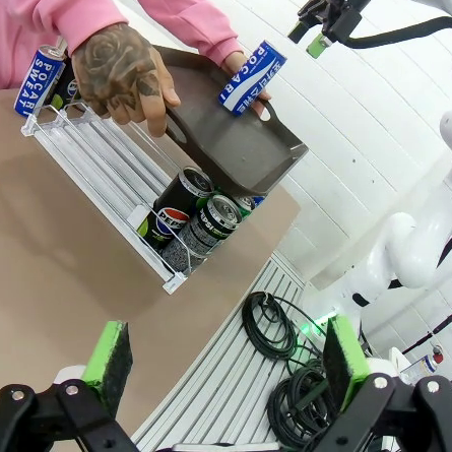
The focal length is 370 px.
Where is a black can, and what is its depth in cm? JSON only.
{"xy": [217, 218], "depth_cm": 48.7}
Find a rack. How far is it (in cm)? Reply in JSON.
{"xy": [120, 178], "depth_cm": 65.8}
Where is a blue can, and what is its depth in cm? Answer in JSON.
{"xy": [265, 61], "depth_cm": 55.0}
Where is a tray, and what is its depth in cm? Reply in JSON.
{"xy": [247, 152], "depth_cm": 54.4}
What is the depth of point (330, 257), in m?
1.991
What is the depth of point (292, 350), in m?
0.821
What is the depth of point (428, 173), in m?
1.541
